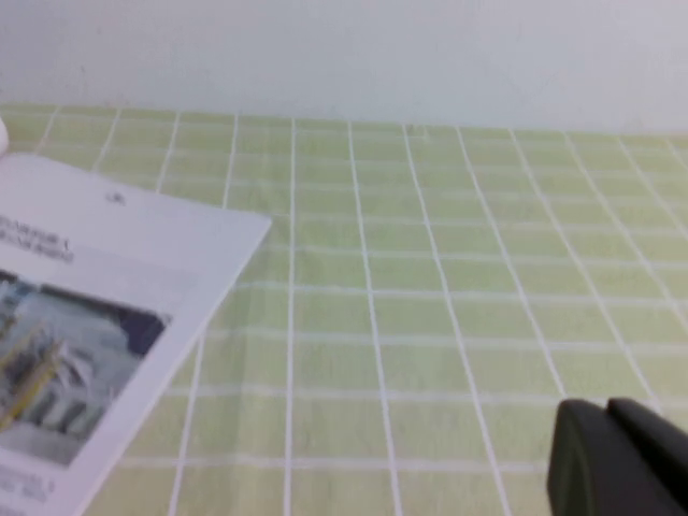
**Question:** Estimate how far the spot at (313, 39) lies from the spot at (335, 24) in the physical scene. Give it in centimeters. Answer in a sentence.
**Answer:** The spot at (335, 24) and the spot at (313, 39) sit about 2.1 centimetres from each other.

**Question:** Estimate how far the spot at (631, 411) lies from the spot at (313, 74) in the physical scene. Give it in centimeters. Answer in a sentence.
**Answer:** The spot at (313, 74) and the spot at (631, 411) sit about 47.8 centimetres from each other.

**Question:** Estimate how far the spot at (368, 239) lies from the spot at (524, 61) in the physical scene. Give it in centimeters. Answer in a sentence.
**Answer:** The spot at (524, 61) and the spot at (368, 239) sit about 22.9 centimetres from each other.

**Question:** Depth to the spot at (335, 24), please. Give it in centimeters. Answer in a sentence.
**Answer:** The camera is separated from the spot at (335, 24) by 51.7 centimetres.

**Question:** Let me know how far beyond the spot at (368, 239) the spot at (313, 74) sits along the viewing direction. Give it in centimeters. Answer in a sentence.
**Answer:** Behind the spot at (368, 239), at a greater camera distance, sits the spot at (313, 74), by 10.2 centimetres.

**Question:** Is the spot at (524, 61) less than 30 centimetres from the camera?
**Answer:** No

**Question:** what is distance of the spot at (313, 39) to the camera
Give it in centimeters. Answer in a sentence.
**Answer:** The scene depth at the spot at (313, 39) is 52.4 centimetres.

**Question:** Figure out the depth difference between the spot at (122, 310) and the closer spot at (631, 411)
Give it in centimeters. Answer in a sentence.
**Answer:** The extra depth of the spot at (122, 310) over the spot at (631, 411) is 25.3 centimetres.

